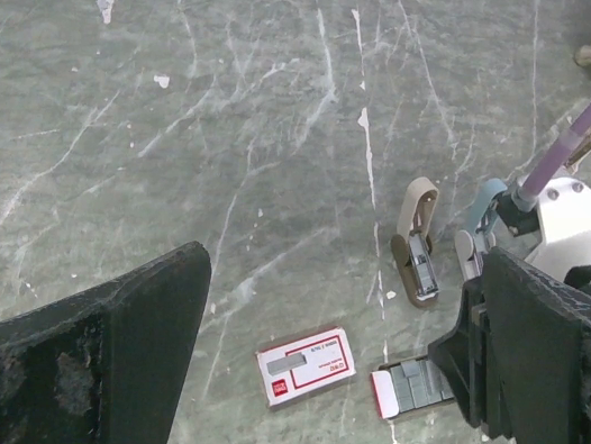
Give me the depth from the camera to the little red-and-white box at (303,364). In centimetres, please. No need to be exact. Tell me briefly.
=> It's about 35 centimeters away.
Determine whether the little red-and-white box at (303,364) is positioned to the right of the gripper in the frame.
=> no
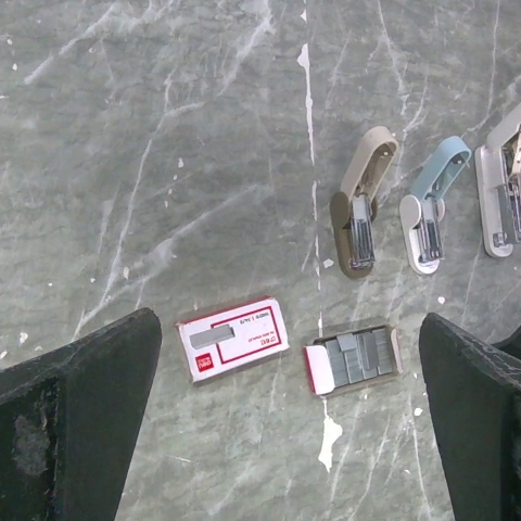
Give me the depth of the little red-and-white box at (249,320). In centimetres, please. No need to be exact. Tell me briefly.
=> It's about 31 centimeters away.
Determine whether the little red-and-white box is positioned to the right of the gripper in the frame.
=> no
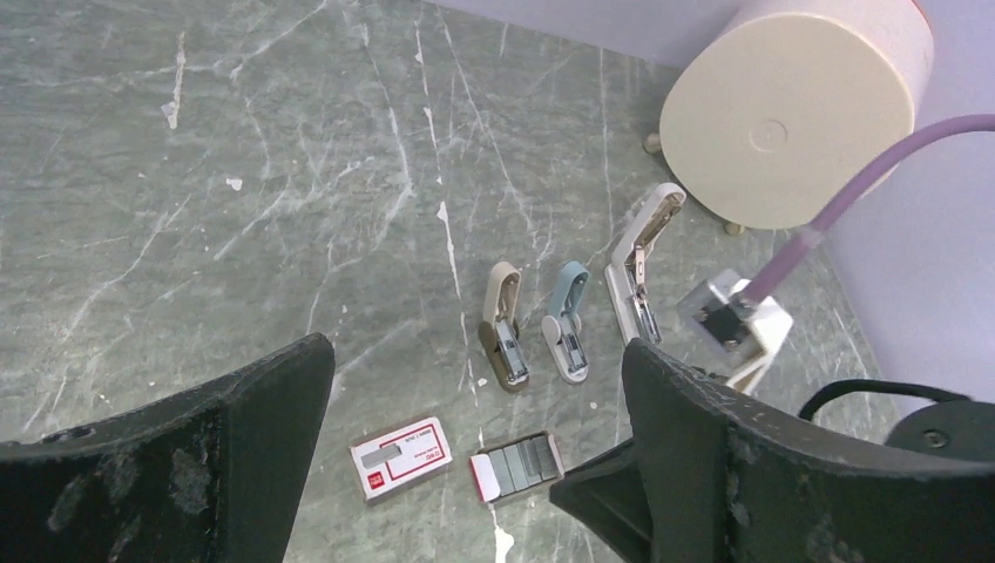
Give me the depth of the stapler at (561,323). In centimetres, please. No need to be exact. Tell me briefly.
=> It's about 47 centimeters away.
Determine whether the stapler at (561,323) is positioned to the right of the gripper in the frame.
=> yes
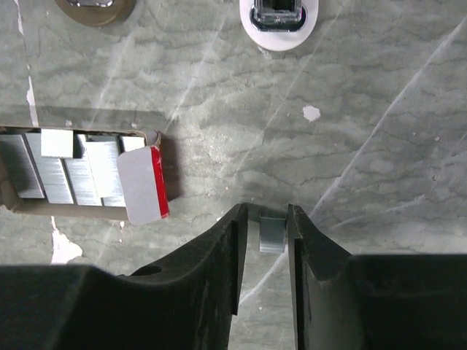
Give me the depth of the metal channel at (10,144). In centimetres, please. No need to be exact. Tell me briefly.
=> It's about 13 centimeters away.
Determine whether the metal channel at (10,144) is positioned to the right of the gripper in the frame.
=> no
